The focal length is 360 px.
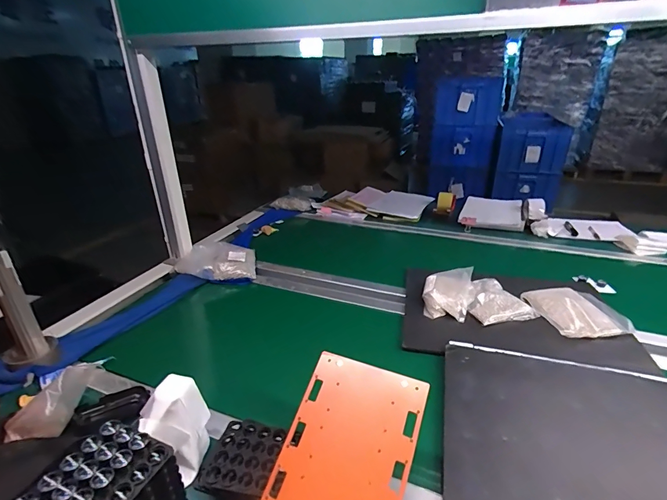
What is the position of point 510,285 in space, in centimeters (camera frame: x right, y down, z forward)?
(48.5, 9.6, 99.1)

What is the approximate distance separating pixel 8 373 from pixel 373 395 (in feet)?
2.29

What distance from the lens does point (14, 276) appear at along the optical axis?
2.138ft

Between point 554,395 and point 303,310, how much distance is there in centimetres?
56.7

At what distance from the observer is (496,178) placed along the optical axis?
2.37 m

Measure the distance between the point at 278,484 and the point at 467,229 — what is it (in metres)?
1.10

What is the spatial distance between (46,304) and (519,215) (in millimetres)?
1721

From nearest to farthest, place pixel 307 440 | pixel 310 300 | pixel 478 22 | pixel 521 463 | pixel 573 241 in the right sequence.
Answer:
1. pixel 307 440
2. pixel 521 463
3. pixel 478 22
4. pixel 310 300
5. pixel 573 241

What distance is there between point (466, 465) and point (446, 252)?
0.84 meters

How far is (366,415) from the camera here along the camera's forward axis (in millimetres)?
479

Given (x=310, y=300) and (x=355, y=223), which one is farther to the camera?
(x=355, y=223)

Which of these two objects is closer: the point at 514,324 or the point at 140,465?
the point at 140,465

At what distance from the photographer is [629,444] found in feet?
1.80

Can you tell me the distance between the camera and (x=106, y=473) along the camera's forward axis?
0.39m

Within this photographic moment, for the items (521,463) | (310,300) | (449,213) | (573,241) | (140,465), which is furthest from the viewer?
(449,213)

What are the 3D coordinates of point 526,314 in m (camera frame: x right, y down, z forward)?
(0.449, 0.151, 0.843)

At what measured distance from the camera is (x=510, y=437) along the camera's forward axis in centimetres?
56.9

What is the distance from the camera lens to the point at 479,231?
131.7 centimetres

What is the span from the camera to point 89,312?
35.50 inches

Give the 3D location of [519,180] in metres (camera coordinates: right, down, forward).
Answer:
(1.199, -0.449, 2.329)

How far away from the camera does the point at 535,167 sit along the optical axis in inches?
90.34

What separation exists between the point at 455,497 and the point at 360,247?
94.6 centimetres
